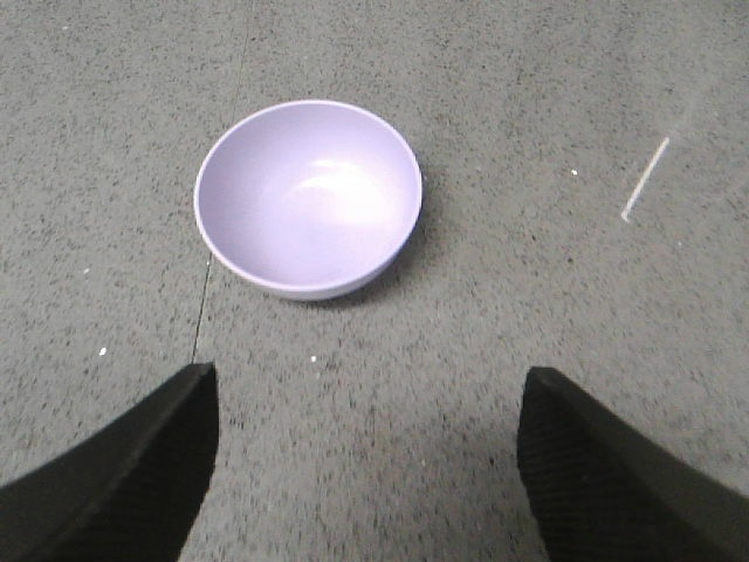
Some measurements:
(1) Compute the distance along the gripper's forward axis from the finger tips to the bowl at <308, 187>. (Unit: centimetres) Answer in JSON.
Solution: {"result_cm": 28.0}
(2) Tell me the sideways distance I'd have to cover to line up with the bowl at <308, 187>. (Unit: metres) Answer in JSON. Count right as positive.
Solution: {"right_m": -0.041}
